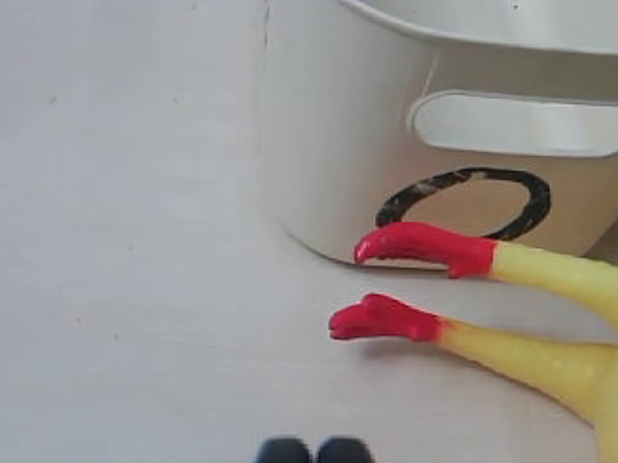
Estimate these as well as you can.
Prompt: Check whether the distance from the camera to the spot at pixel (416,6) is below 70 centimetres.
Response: yes

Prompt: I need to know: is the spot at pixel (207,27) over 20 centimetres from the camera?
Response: yes

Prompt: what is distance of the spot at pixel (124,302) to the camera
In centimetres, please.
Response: 37.1 centimetres

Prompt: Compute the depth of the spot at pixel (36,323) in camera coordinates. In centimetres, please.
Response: 35.9 centimetres

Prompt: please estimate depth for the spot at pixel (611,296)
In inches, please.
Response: 12.0 inches

